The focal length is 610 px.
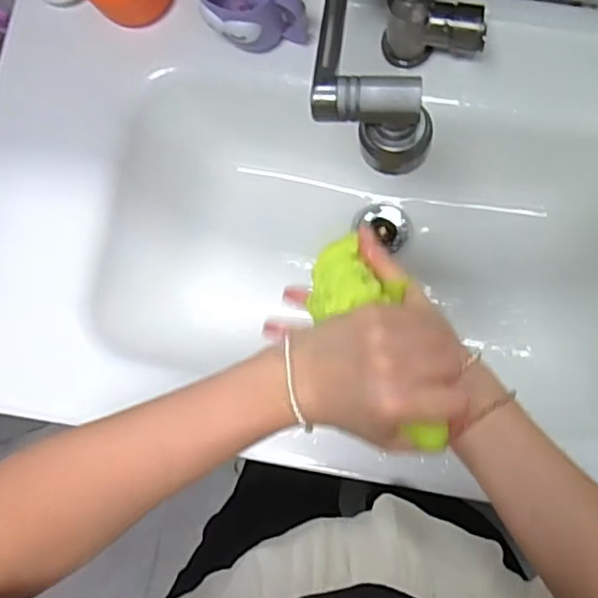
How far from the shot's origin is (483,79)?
2.086 ft

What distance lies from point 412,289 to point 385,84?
132mm

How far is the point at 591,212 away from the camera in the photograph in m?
0.591

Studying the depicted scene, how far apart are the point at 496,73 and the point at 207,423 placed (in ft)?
1.605

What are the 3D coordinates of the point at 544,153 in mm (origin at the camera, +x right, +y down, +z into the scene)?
(259, -153, 620)

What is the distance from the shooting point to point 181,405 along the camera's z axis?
14.20 inches

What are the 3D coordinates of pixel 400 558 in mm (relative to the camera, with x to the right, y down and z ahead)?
(69, 177, 414)

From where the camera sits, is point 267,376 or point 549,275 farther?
point 549,275

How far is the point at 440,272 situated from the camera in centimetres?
70.9

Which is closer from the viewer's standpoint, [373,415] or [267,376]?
[373,415]

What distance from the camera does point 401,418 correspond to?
31.9 cm

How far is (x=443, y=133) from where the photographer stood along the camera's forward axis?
677 mm

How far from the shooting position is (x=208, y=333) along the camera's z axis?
73.6cm

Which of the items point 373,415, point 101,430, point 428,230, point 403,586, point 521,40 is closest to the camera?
point 373,415

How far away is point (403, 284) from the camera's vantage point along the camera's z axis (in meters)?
0.404

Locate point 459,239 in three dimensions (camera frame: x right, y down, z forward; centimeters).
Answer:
(18.6, -6.9, 69.4)

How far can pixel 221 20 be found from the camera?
21.98 inches

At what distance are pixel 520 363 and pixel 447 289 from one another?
0.396 ft

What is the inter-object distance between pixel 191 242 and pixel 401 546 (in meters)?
0.413

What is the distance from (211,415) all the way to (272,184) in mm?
413

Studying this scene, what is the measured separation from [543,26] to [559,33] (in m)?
0.018

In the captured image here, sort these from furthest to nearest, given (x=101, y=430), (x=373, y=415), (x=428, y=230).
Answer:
(x=428, y=230) → (x=101, y=430) → (x=373, y=415)
